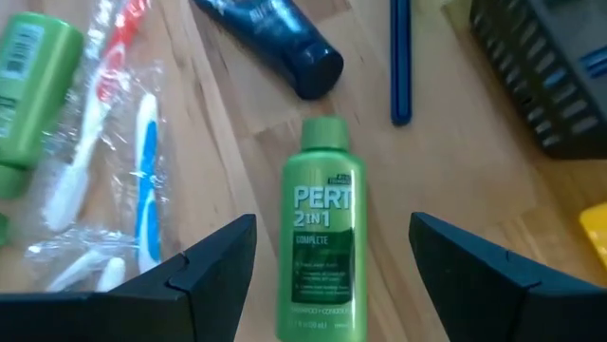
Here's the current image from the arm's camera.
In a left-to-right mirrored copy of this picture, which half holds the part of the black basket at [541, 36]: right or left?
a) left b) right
a
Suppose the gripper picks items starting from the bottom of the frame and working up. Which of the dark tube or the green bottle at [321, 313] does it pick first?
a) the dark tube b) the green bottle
b
